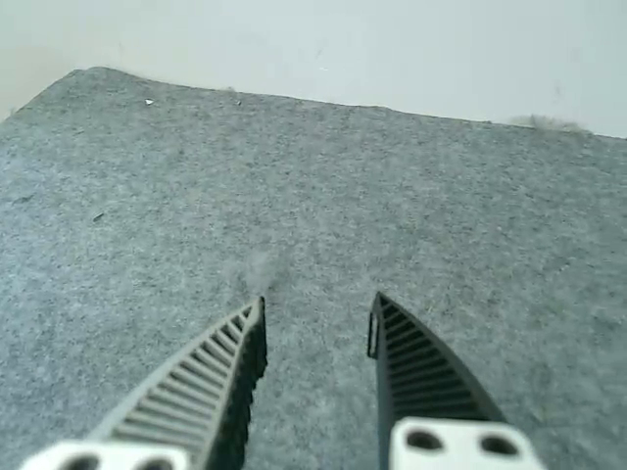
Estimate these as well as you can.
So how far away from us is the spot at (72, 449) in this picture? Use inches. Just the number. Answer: 2.8
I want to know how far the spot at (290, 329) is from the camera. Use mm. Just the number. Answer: 263
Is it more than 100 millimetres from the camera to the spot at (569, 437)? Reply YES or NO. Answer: YES
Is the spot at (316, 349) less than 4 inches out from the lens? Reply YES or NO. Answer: NO
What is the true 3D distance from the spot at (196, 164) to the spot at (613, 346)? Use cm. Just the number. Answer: 31.6
